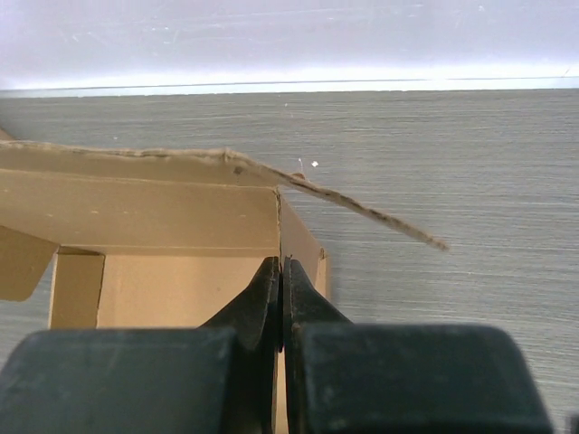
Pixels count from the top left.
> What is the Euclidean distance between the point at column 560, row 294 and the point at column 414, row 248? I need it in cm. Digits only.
14.3
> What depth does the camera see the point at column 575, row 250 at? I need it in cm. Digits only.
35.7
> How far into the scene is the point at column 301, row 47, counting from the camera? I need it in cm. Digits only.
43.6
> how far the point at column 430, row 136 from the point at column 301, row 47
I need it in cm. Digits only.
19.0
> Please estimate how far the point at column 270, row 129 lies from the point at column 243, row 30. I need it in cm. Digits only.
12.0
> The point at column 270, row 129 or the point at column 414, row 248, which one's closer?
point at column 414, row 248
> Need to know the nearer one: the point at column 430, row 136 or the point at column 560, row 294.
point at column 560, row 294
